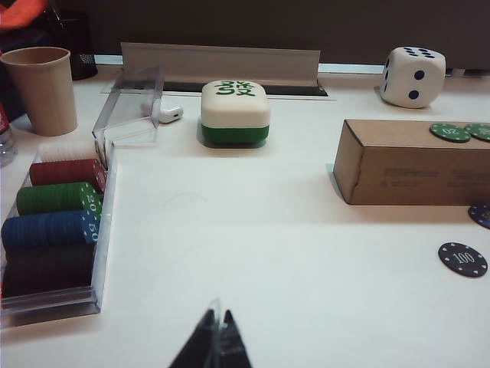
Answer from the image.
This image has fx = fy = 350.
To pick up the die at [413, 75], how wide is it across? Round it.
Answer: It measures about 0.10 m.
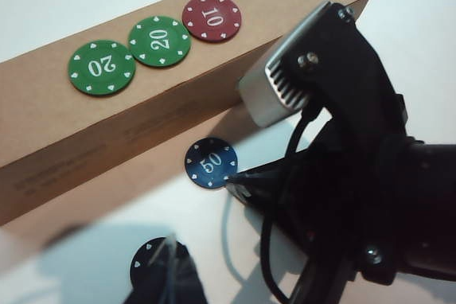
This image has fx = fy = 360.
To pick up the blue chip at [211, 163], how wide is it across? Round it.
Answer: It measures about 0.04 m.
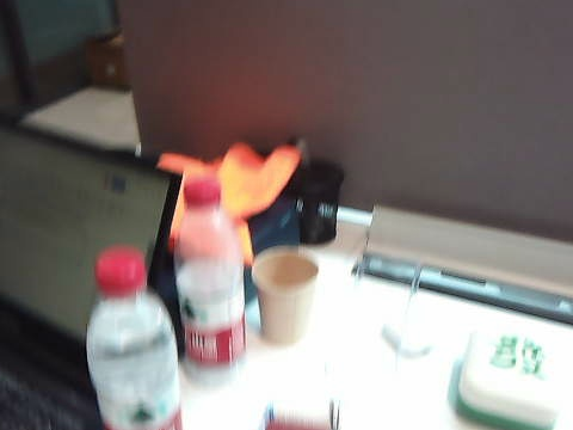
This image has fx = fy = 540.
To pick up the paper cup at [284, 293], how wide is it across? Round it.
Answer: It measures about 0.06 m.
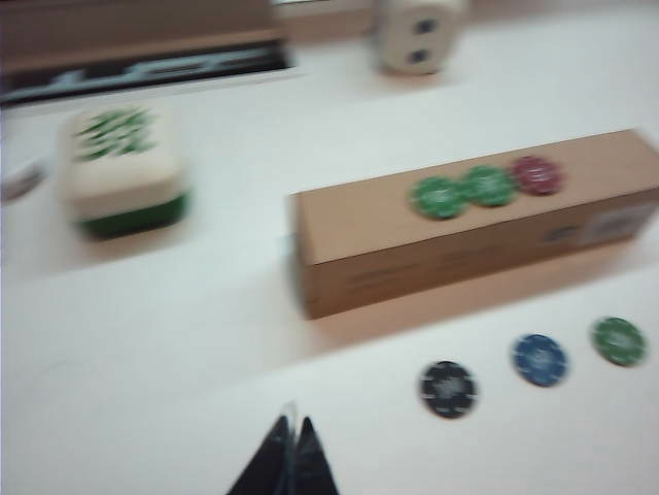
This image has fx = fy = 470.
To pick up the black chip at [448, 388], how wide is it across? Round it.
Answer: It measures about 0.04 m.
